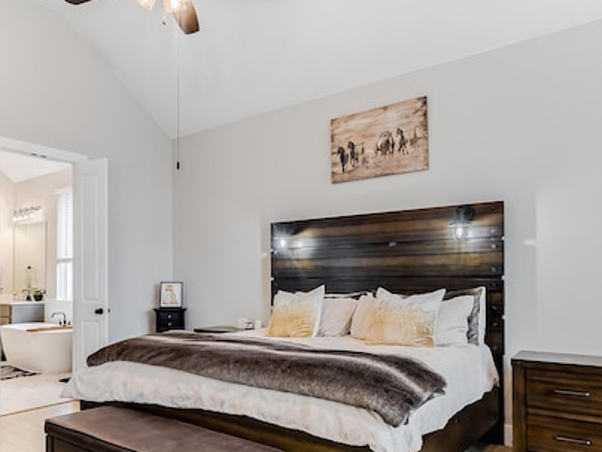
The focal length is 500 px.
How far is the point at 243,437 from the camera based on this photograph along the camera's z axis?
2.40 m

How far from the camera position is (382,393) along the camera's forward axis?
2.11 metres

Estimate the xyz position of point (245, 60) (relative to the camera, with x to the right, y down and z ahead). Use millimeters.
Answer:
(-546, -1566, 4789)

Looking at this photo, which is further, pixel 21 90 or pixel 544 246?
pixel 21 90

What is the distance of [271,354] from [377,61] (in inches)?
112

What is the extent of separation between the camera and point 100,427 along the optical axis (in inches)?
92.2

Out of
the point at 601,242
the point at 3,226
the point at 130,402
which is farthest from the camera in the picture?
the point at 3,226

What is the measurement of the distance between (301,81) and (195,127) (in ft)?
5.19

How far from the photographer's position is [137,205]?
5.57m

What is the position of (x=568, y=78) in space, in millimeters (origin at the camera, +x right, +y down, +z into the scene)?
(1827, -1012, 3761)

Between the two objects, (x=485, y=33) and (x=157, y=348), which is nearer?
(x=157, y=348)

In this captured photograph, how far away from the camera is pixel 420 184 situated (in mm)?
4317

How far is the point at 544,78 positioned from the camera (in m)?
3.84

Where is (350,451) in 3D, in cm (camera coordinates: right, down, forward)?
(20, 94, 207)

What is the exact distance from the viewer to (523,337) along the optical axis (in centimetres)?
377

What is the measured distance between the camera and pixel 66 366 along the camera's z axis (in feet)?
19.2

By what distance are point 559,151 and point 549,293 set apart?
0.99 m

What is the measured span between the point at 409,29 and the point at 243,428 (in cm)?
321

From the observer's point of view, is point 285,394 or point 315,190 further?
point 315,190

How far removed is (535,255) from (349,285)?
1449mm

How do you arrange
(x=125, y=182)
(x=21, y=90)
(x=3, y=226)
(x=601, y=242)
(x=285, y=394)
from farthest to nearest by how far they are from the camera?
(x=3, y=226) → (x=125, y=182) → (x=21, y=90) → (x=601, y=242) → (x=285, y=394)

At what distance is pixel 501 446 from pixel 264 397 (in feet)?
7.34

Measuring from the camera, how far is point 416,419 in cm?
226
